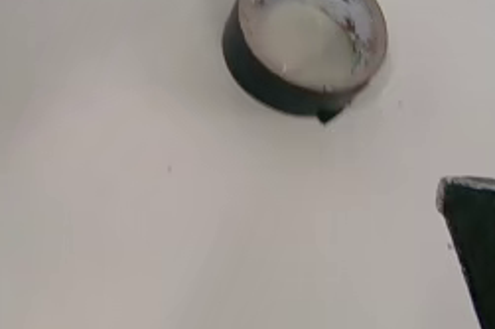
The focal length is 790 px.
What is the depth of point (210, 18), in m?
0.27
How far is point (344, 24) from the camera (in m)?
0.27
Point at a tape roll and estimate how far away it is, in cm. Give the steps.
Pixel: (304, 32)
Edges: (235, 3), (373, 72)
Size in the image = √((373 - 235)² + (72 - 3)²) = 154 px
True size ≈ 5.0 cm
Distance = focal length · true size / size in the image = 790 · 5.0 / 154 = 25.6 cm
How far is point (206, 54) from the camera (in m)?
0.26
